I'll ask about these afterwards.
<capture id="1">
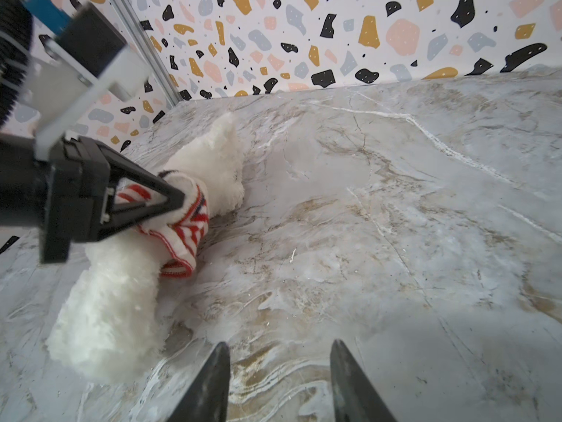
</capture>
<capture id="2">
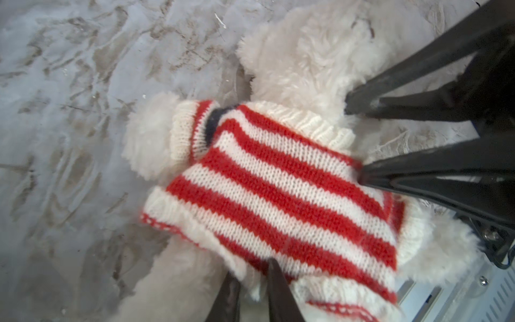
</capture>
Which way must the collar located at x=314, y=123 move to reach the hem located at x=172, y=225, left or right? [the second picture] Left.
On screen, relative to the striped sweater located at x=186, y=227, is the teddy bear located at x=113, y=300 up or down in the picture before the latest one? Down.
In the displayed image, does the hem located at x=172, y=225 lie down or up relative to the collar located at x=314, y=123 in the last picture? Down.
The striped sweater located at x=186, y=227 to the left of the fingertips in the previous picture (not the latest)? Yes.
